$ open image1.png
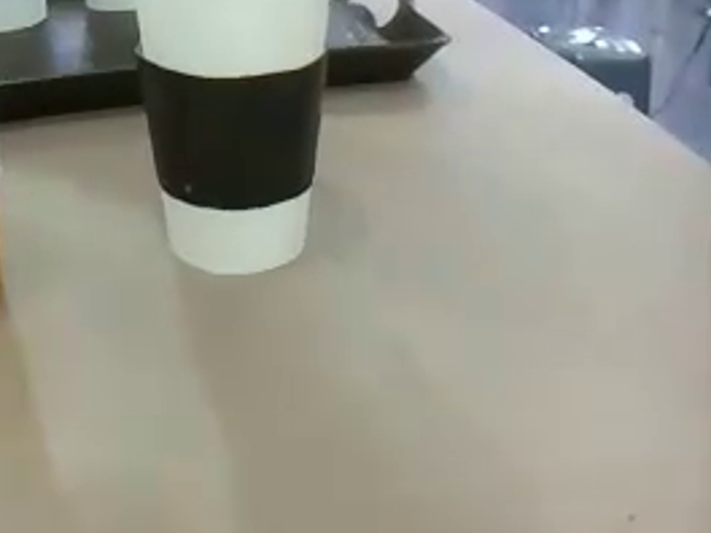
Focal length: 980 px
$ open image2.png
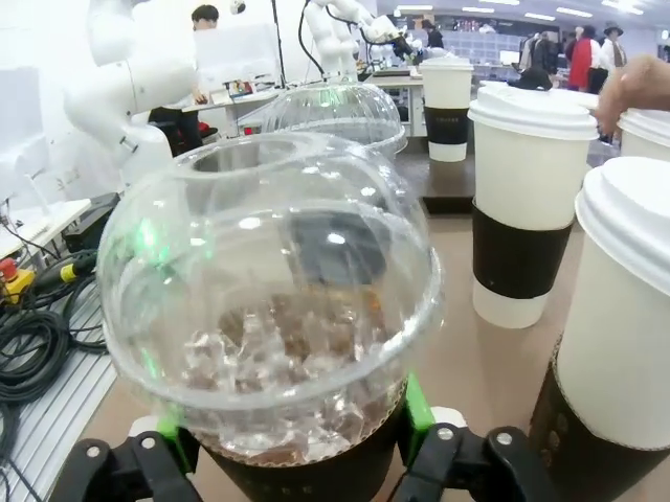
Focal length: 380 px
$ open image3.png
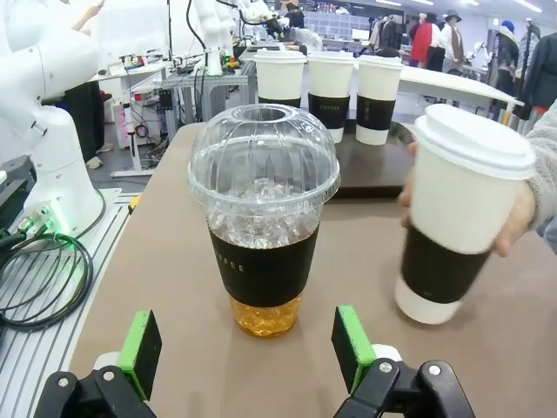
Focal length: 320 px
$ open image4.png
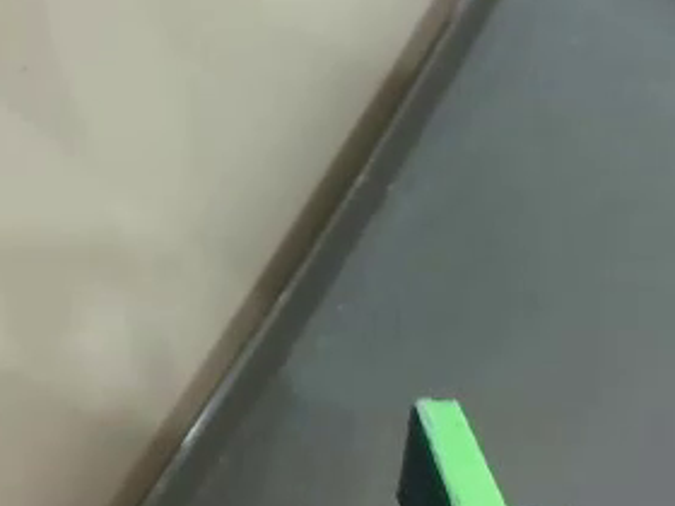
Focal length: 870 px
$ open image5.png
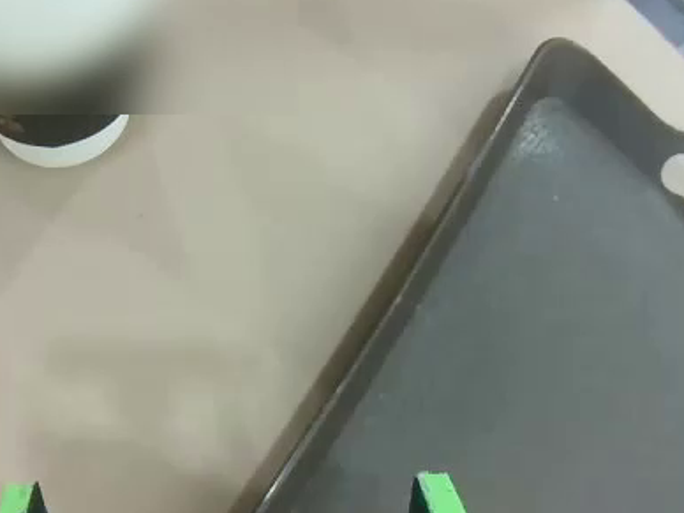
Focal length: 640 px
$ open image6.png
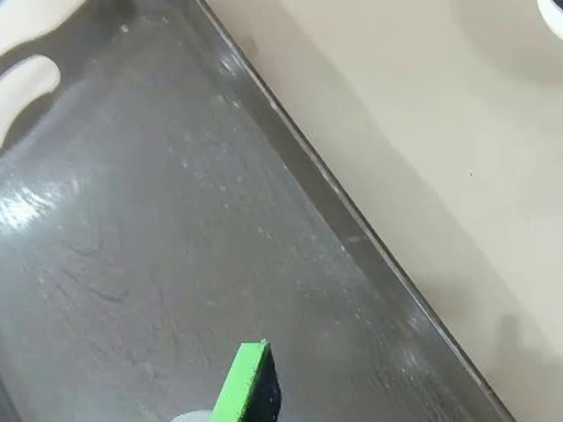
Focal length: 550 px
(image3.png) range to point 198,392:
20.8 cm
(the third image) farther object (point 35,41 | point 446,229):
point 35,41
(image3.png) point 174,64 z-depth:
212.8 cm
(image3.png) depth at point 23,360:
32.6 cm
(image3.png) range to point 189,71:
208.5 cm
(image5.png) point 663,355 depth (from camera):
31.4 cm
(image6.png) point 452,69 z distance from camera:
25.1 cm
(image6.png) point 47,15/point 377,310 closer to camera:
point 377,310
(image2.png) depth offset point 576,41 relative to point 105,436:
417.7 cm
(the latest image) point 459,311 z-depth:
24.1 cm
